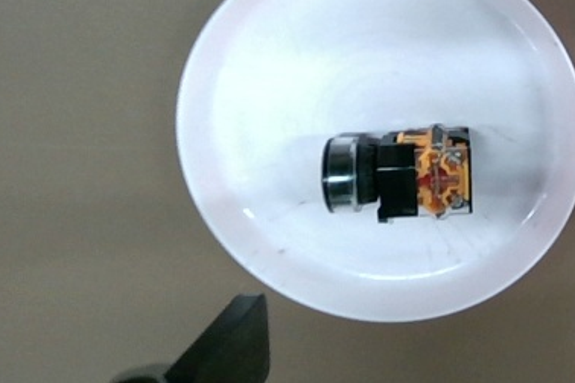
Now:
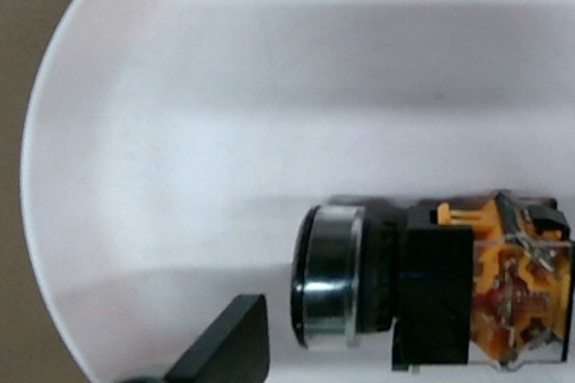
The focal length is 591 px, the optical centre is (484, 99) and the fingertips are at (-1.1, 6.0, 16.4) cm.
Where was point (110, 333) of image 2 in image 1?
[226, 218]
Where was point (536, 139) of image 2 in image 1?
[453, 93]
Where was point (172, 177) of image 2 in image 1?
[250, 128]
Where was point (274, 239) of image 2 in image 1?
[309, 158]
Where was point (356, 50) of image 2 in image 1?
[346, 51]
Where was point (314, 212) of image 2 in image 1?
[330, 141]
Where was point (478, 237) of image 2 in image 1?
[417, 147]
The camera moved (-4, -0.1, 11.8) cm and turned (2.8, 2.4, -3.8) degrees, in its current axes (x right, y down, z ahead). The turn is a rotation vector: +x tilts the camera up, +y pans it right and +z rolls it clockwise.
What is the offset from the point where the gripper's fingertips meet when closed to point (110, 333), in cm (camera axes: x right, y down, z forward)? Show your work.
Match in image 1: (226, 218)
Lens distortion: small
With the camera's turn undone = (226, 218) rotated by (-2.8, -2.4, 3.8) degrees = (184, 232)
Shift in y = 232 − 333 = -101 px
Pixels from centre = 232 − 99 = 133 px
Depth = (focal length × move down − pixels from centre × move ahead) ÷ shift = (591 × (-0.1) − 133 × 11.8) ÷ (-101) = (-59.1 − 1569.4) ÷ (-101) = -1628.5 ÷ (-101) = 16.1 cm
Right of the camera ≈ -10.3 cm
Down from the camera ≈ 6.5 cm
Offset = (right, down, depth) − fingertips = (-10.3, 6.5, 16.1) − (-1.1, 6.0, 16.4) = (-9.2, 0.5, -0.3) cm
Is that point where the fingertips would close? no
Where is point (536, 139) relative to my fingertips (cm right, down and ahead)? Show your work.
Match in image 1: (453, 93)
Lens distortion: small
With the camera's turn undone = (453, 93) rotated by (-2.8, -2.4, 3.8) degrees = (428, 119)
Shift in x = 428 − 536 = -108 px
Pixels from centre = 428 − 484 = -56 px
Depth = (focal length × move right − pixels from centre × move ahead) ÷ shift = (591 × (-4) − (-56) × 11.8) ÷ (-108) = (-2364 − (-660.8)) ÷ (-108) = -1703.2 ÷ (-108) = 15.8 cm
Right of the camera = (x − centre x) × depth ÷ focal length = (536 − 484) × 15.8 ÷ 591 = 1.4 cm
Down from the camera = (y − centre y) × depth ÷ focal length = (139 − 99) × 15.8 ÷ 591 = 1.1 cm
Offset = (right, down, depth) − fingertips = (1.4, 1.1, 15.8) − (-1.1, 6.0, 16.4) = (2.5, -4.9, -0.6) cm
Is that point where the fingertips would close? no
